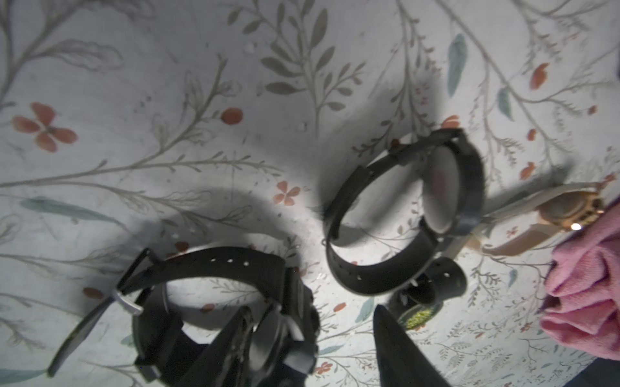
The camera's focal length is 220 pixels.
[request] Could you tell me the side and height adjustment to line the gripper up with the chunky black watch at (453,176), in centimetres? Format: JSON Positive means right and down.
[reply] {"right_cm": 5.6, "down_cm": -5.5}
[request] The chunky black watch at (453,176): how far in front of the fingers, along the direction the hand points, in centimetres? Format: JSON
[reply] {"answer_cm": 1.6}
